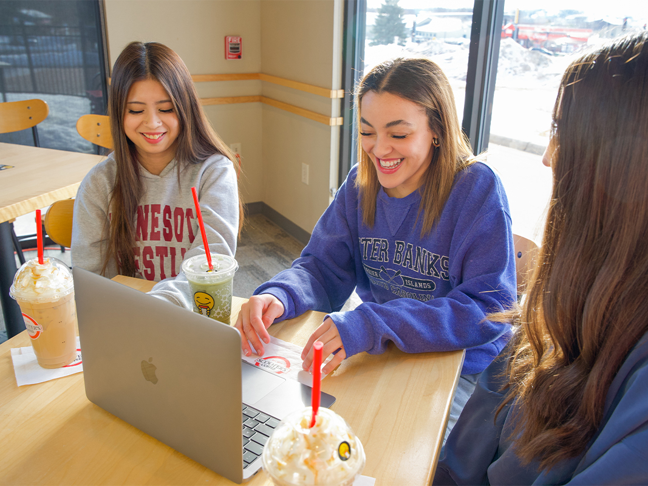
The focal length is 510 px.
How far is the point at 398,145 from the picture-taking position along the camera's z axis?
114 cm

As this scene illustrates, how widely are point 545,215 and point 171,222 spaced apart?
1.03 metres

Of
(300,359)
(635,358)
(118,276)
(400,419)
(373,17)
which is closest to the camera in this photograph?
(635,358)

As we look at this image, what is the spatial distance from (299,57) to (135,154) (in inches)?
69.4

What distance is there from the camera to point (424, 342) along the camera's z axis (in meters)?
0.92

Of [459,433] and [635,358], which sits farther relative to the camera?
[459,433]

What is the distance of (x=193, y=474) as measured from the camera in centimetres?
67

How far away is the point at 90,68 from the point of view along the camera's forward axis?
10.2 feet

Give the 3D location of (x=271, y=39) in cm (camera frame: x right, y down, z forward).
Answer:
(-33, -130, 325)

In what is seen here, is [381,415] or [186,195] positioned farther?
[186,195]

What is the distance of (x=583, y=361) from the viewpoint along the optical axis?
0.71 metres

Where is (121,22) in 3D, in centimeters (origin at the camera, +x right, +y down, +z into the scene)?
(-118, -129, 299)

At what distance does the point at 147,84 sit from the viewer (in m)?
1.39

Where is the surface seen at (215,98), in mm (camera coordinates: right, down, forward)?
(-706, -938, 3307)

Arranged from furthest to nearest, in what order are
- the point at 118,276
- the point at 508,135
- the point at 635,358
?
the point at 508,135
the point at 118,276
the point at 635,358

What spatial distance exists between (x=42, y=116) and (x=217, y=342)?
107 inches

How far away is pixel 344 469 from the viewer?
20.0 inches

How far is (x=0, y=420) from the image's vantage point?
30.5 inches

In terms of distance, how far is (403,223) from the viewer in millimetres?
1222

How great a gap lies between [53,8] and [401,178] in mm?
2711

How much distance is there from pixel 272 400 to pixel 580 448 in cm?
45

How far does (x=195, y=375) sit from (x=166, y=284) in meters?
0.50

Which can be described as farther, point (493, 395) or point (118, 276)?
point (118, 276)
